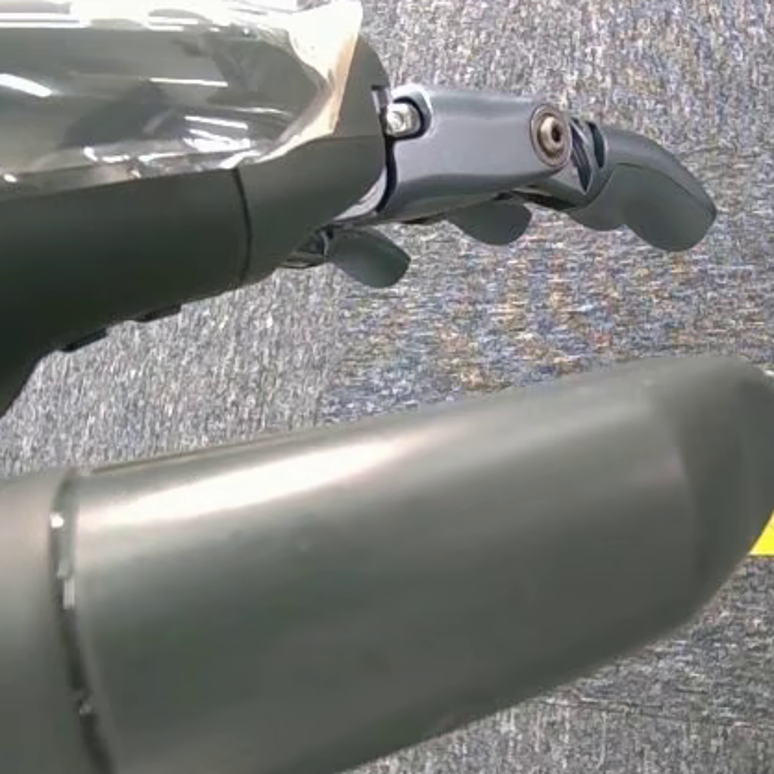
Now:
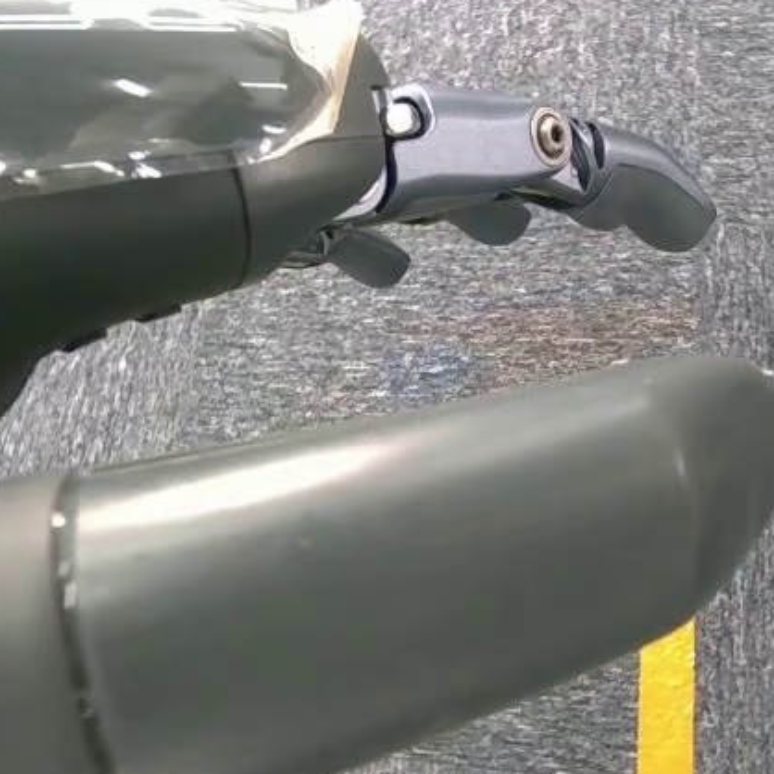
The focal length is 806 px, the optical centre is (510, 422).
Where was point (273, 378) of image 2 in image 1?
[417, 326]
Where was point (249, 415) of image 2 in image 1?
[395, 365]
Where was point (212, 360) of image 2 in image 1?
[355, 311]
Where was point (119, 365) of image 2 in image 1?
[266, 322]
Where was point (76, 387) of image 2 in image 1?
[227, 346]
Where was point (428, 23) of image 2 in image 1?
out of view
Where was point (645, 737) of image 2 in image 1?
out of view
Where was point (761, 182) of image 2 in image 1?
out of view
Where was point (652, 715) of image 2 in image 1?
out of view
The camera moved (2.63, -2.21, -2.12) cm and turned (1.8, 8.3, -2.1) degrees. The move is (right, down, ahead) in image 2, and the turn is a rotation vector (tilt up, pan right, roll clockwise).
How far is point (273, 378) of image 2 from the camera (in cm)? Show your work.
Match in image 1: (417, 326)
Lens distortion: small
Corrected for the turn = (417, 326) rotated by (-1.8, -8.3, 2.1) degrees = (300, 344)
Disparity in y = 344 − 378 = -34 px
Pixels from centre = 344 − 422 = -78 px
Depth = (focal length × move down − pixels from centre × move ahead) / disparity = (806 × (-2.21) − (-78) × (-2.12)) / (-34) = (-1781.26 − 165.36) / (-34) = -1946.62 / (-34) = 57.3 cm
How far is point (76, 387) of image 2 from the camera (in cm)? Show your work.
Match in image 1: (227, 346)
Lens distortion: small
Corrected for the turn = (227, 346) rotated by (-1.8, -8.3, 2.1) degrees = (92, 354)
Disparity in y = 354 − 387 = -33 px
Pixels from centre = 354 − 422 = -68 px
Depth = (focal length × move down − pixels from centre × move ahead) / disparity = (806 × (-2.21) − (-68) × (-2.12)) / (-33) = (-1781.26 − 144.16) / (-33) = -1925.42 / (-33) = 58.3 cm
